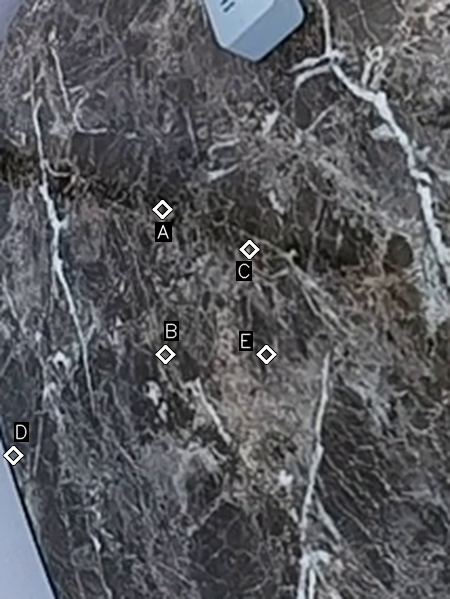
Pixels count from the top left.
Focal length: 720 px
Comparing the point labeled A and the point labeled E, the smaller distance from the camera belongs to the point labeled E.
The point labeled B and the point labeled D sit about 8 in from each other.
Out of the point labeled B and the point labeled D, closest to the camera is the point labeled B.
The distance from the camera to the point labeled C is 15 in.
